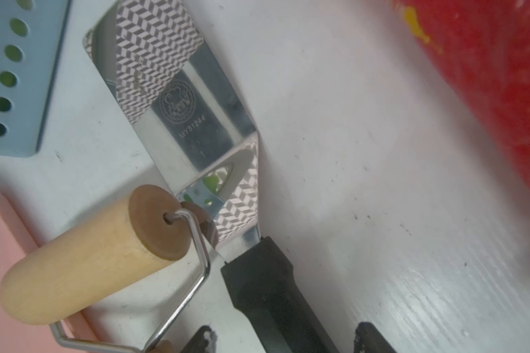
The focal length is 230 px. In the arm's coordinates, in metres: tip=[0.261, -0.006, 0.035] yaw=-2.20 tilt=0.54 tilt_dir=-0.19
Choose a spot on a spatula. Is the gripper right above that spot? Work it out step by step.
Spatula: pixel (266, 288)
Going straight down, the gripper lands at: (279, 327)
Gap right in the picture ≈ -0.006 m
Gap up in the picture ≈ 0.014 m
Picture right, in the arm's axes = (cos(yaw), sin(yaw)) = (cos(-2.20), sin(-2.20)) = (-0.589, -0.808)
Picture up, in the arm's axes = (-sin(yaw), cos(yaw)) = (0.808, -0.589)
Move = gap right × picture right + gap up × picture up = -0.006 × (-0.589, -0.808) + 0.014 × (0.808, -0.589) = (0.015, -0.003) m
Goal = tip + move = (0.261, -0.006) + (0.015, -0.003) = (0.276, -0.009) m
Length of the move = √(0.015² + (-0.003)²) = 0.015 m
Lined up (within 0.02 m)? 0.015 < 0.02, so yes
